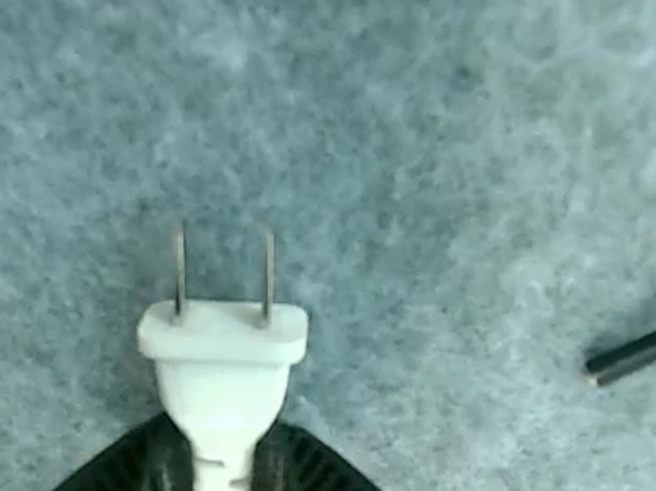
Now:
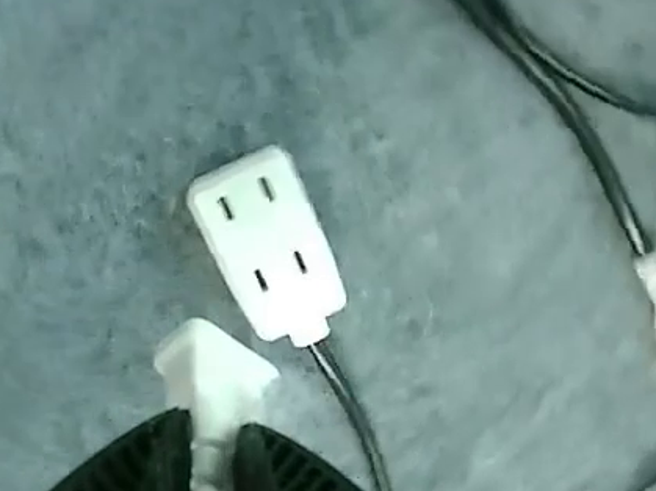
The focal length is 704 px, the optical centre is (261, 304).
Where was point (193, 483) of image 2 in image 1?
moved
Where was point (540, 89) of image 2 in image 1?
out of view
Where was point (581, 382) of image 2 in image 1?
out of view
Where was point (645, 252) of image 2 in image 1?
out of view
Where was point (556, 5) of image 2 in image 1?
out of view
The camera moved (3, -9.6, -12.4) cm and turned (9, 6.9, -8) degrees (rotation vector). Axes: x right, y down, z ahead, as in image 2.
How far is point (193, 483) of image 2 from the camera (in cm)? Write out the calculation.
Match in image 1: it moved, so can't triangulate
Depth by eye ≈ 12.2 cm
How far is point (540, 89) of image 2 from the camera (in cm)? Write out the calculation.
Match in image 1: out of view, so can't triangulate
Depth by eye ≈ 21.1 cm
